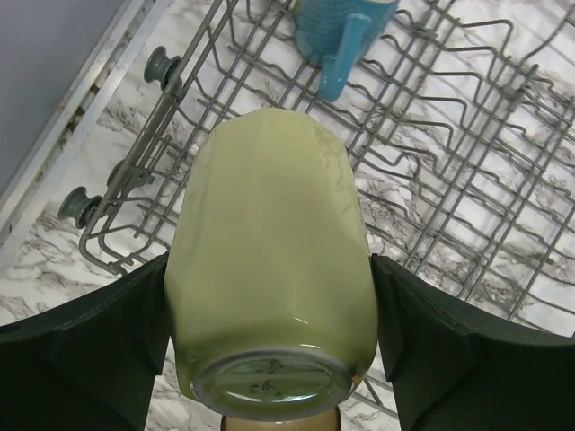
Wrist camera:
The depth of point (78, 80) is 331mm.
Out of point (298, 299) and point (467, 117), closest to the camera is point (298, 299).
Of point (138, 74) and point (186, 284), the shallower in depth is point (186, 284).
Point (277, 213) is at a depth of 110mm.
